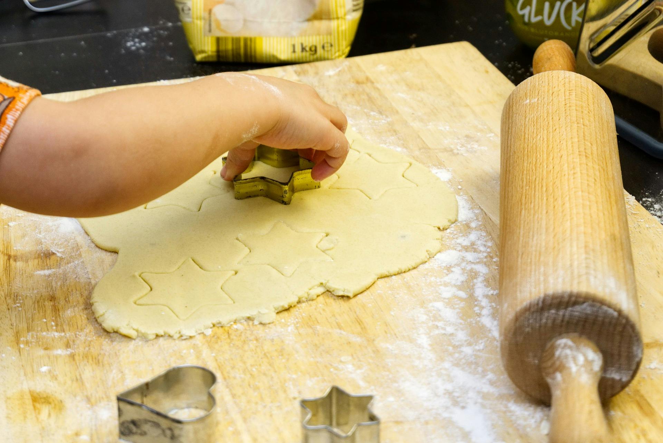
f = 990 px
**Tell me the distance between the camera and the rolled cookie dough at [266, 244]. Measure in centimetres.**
65.5 centimeters

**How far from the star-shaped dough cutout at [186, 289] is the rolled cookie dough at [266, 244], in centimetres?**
6.5 centimeters

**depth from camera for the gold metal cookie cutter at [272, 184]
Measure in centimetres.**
69.4 centimeters

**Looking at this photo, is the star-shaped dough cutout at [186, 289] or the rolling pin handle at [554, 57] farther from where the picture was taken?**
the rolling pin handle

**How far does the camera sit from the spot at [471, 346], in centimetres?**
58.7 centimeters

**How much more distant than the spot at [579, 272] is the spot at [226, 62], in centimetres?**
43.3 centimeters

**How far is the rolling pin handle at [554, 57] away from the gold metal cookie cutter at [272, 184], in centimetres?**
22.6 centimeters

